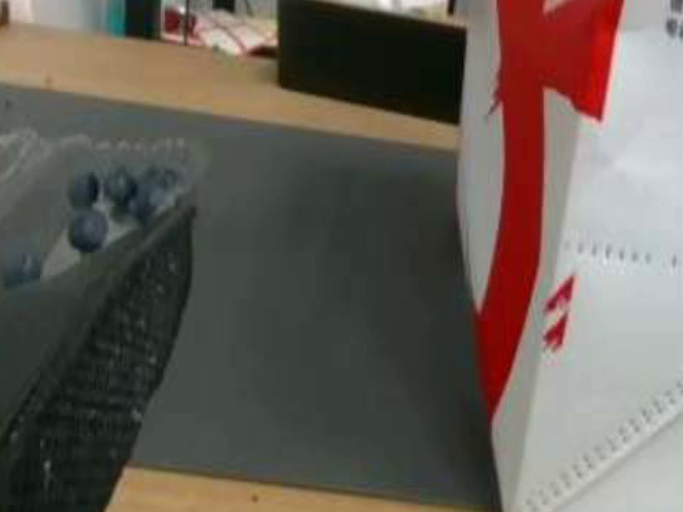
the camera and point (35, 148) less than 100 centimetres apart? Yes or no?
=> Yes
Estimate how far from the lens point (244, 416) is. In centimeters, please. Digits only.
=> 32.1
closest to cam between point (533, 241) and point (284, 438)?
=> point (533, 241)
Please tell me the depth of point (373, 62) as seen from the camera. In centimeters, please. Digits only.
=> 73.0
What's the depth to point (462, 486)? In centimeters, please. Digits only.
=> 28.9
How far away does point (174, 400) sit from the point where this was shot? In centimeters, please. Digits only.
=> 32.5
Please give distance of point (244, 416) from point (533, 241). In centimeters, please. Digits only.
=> 14.5
